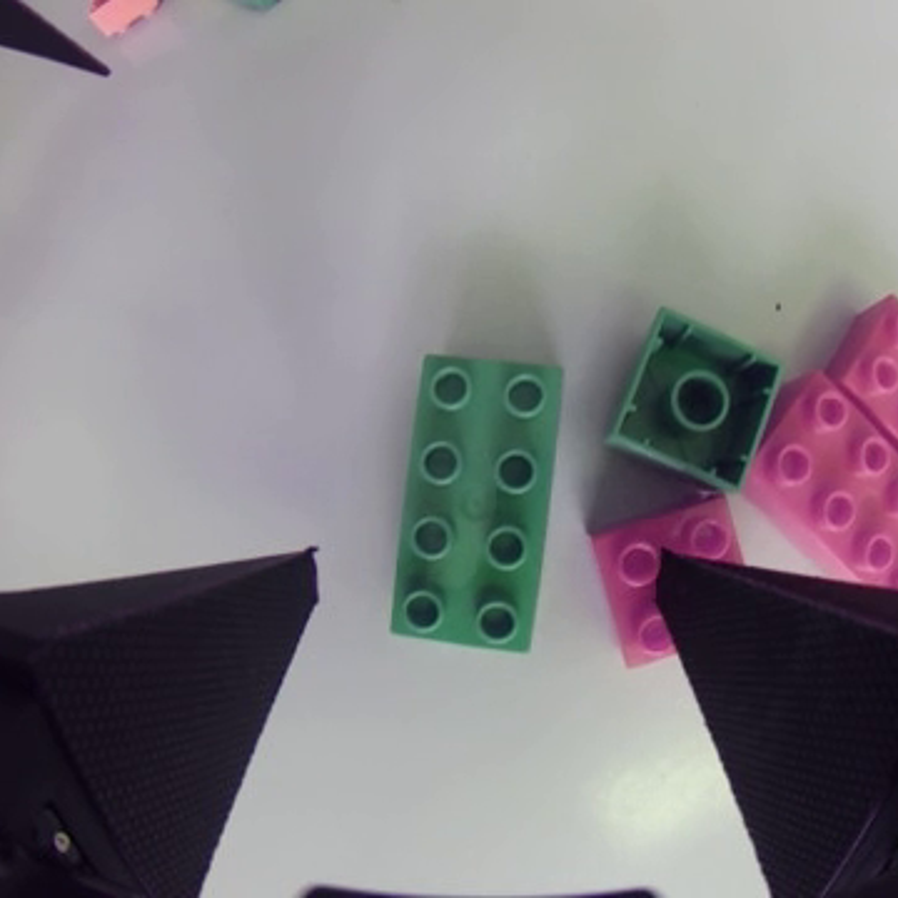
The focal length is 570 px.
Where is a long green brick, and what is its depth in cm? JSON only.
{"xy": [480, 502], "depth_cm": 12.0}
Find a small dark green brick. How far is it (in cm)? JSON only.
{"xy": [692, 402], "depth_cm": 12.3}
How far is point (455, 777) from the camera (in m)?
0.130
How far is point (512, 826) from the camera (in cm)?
12.7
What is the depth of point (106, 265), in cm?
16.1
